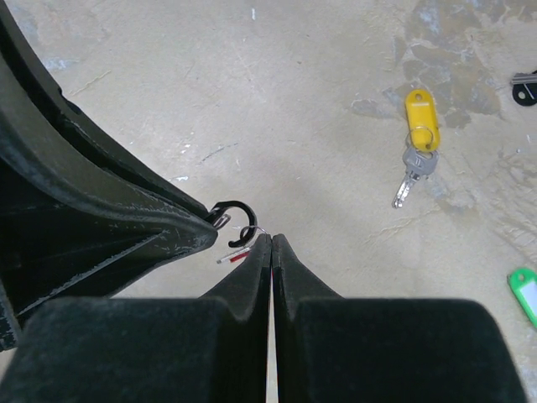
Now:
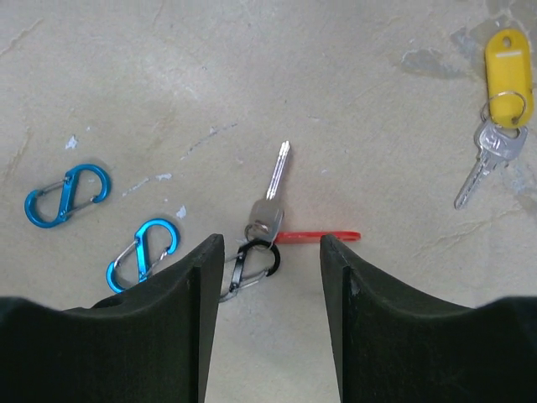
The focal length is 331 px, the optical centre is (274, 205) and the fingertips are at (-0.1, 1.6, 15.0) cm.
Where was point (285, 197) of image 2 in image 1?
[270, 195]
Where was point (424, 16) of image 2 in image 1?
[365, 79]
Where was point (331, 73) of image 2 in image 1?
[303, 112]
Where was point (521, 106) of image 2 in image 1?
[430, 136]
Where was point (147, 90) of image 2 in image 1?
[176, 118]
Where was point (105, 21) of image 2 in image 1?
[153, 74]
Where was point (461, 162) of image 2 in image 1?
[395, 174]
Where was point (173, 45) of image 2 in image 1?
[197, 90]
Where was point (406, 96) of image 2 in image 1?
[355, 128]
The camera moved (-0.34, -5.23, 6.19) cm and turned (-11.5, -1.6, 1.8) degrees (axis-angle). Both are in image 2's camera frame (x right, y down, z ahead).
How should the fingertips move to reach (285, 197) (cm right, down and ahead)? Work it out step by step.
Same point in image 1: (270, 195)
Lens distortion: small
With the camera's turn undone = (270, 195) rotated by (11.5, 1.6, -1.8) degrees = (278, 127)
Parallax in y = 127 - 197 = -70 px
Pixels from centre = 127 - 205 = -78 px
Depth = (focal length * move down - pixels from centre * move ahead) / parallax = (331 * (-5.23) - (-78) * 6.19) / (-70) = (-1731.13 - (-482.82)) / (-70) = -1248.31 / (-70) = 17.8 cm
Right of the camera = (x - centre x) * depth / focal length = (285 - 274) * 17.8 / 331 = 0.6 cm
Down from the camera = (y - centre y) * depth / focal length = (197 - 205) * 17.8 / 331 = -0.4 cm
Offset = (right, down, depth) - fingertips = (0.6, -0.4, 17.8) - (-0.1, 1.6, 15.0) = (0.7, -2.0, 2.8) cm
Between the fingers? no
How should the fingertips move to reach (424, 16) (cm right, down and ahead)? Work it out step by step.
Same point in image 1: (365, 79)
Lens distortion: small
With the camera's turn undone = (365, 79) rotated by (11.5, 1.6, -1.8) degrees = (380, -10)
Parallax in x = 380 - 424 = -44 px
Pixels from centre = 380 - 274 = 106 px
Depth = (focal length * move right - pixels from centre * move ahead) / parallax = (331 * (-0.34) - 106 * 6.19) / (-44) = (-112.54 - 656.14) / (-44) = -768.68 / (-44) = 17.5 cm
Right of the camera: about 8.1 cm
Down from the camera: about -10.2 cm
Offset = (right, down, depth) - fingertips = (8.1, -10.2, 17.5) - (-0.1, 1.6, 15.0) = (8.2, -11.8, 2.5) cm
Between the fingers? no
